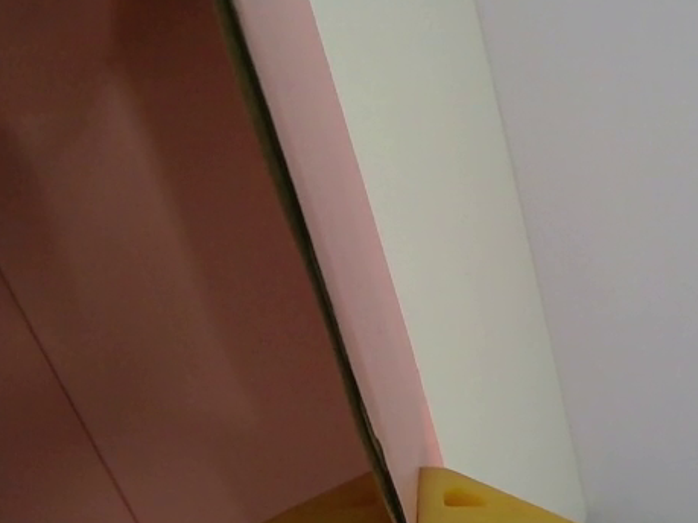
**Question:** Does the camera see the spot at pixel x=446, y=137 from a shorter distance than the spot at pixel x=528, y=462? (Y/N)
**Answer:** Y

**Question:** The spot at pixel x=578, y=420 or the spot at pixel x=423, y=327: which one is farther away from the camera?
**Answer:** The spot at pixel x=578, y=420

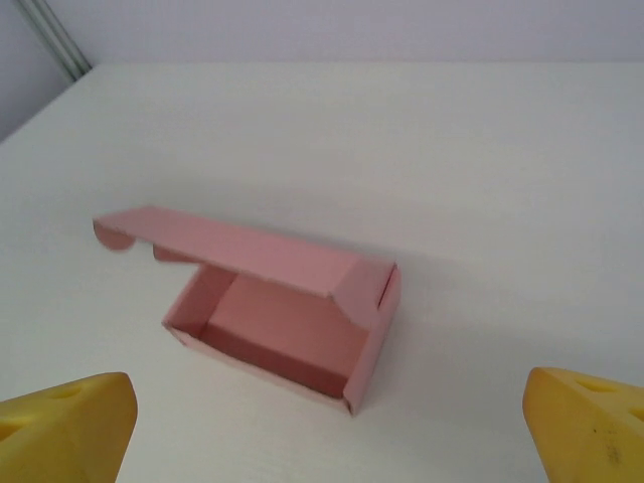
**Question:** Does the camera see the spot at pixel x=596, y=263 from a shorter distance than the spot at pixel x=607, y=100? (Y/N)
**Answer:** Y

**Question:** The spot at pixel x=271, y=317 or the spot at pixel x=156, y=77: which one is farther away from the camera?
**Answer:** The spot at pixel x=156, y=77

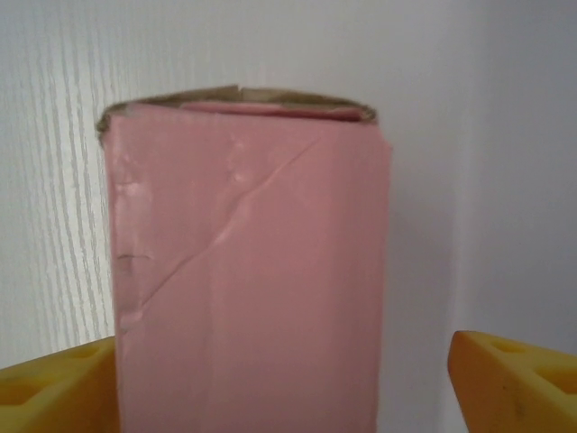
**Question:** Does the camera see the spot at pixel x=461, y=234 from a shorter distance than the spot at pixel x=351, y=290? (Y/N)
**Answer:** N

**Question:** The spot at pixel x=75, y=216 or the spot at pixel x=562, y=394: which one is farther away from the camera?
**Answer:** The spot at pixel x=75, y=216

